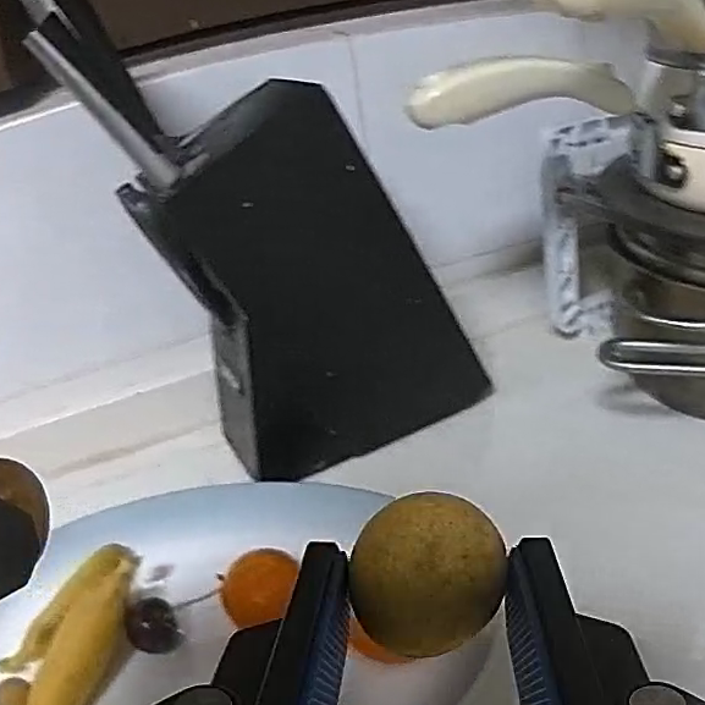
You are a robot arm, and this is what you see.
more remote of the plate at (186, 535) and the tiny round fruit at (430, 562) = The plate
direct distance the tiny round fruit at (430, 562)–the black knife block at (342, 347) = 339 mm
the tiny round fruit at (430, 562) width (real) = 25 mm
